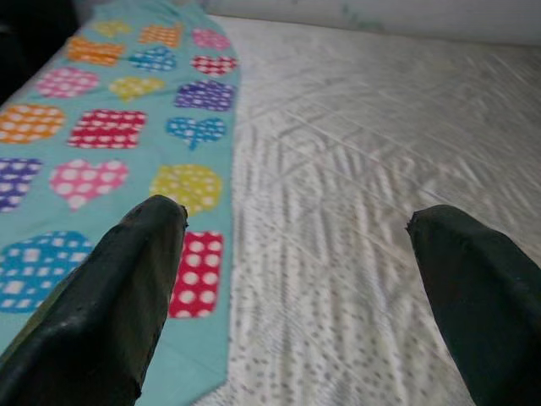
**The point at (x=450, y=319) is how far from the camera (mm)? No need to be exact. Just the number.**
83

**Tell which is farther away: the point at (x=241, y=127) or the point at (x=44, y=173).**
point at (x=241, y=127)

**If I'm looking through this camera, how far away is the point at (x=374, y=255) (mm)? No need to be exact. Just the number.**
530

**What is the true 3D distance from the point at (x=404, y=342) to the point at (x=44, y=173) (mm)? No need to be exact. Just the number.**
618

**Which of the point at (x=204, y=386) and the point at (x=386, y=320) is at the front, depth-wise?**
point at (x=204, y=386)

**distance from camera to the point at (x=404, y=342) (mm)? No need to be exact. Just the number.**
437

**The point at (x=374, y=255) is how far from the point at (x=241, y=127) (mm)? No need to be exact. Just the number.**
390

